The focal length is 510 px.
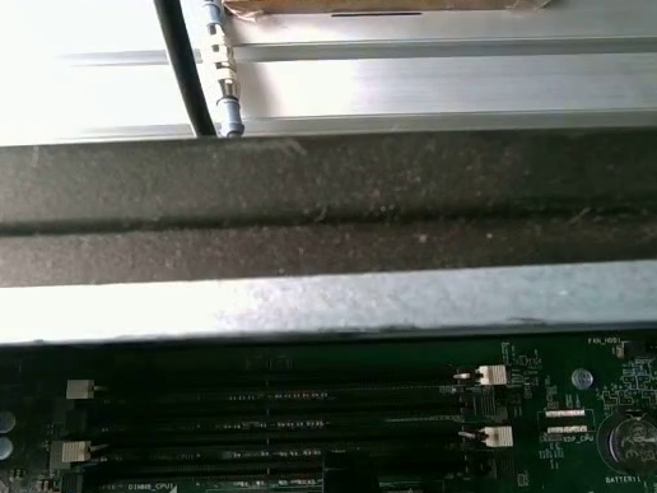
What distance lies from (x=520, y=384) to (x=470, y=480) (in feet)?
0.13

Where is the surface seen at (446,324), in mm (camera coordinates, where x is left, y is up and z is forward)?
(-11, -7, 45)

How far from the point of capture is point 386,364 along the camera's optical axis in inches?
7.42

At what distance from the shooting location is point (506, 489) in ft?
0.58

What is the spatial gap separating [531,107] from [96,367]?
0.22m

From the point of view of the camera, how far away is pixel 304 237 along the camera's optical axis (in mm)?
46

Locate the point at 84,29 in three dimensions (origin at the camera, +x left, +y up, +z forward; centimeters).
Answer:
(11.8, 10.4, 24.5)

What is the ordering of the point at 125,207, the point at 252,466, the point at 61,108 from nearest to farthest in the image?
1. the point at 125,207
2. the point at 252,466
3. the point at 61,108

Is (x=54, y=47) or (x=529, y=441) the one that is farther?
(x=54, y=47)

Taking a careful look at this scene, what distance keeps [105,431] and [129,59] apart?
17.0cm

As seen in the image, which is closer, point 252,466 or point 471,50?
point 252,466

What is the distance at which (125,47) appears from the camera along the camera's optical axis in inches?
9.57

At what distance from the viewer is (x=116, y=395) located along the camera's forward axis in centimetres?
18.1

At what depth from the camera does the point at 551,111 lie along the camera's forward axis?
24.2 centimetres

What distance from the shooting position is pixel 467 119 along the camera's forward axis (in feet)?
0.79

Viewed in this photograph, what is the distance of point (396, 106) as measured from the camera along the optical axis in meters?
0.24

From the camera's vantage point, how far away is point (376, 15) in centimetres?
25.2

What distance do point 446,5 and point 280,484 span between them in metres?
0.23

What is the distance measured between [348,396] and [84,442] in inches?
3.61

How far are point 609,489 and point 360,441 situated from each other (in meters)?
0.09

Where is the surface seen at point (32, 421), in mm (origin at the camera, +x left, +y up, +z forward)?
(110, -65, 180)

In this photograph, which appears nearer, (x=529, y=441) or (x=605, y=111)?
(x=529, y=441)

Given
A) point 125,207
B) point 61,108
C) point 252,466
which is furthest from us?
point 61,108
